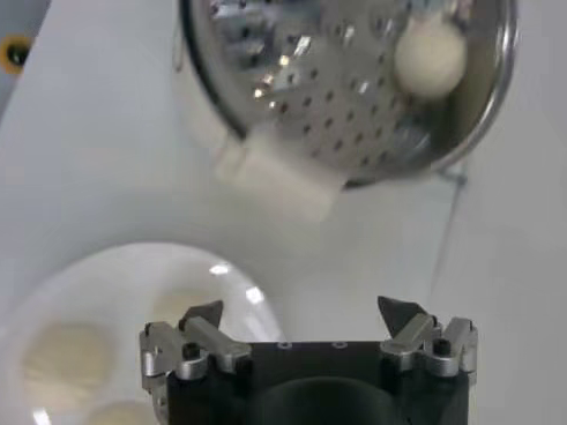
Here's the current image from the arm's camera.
### Please determine whether point 244,180 is closer to the camera than the steamer seen at 351,127.
Yes.

### Depth to the plate seen at 120,277, please.
Approx. 411 millimetres.

### what is distance of point 66,157 to the camera
Approx. 405 millimetres.

### Point 128,295 — depth?
Approx. 418 millimetres.

### how far the steamer seen at 351,127 from the plate seen at 120,277
Approx. 289 millimetres.

### How far from the camera would you say point 39,135 is?
Approx. 397 millimetres.

### What's the 3D distance point 72,388 to point 434,135?
Approx. 462 millimetres.

### What distance is point 62,402 from the camera at?
Approx. 391 millimetres.

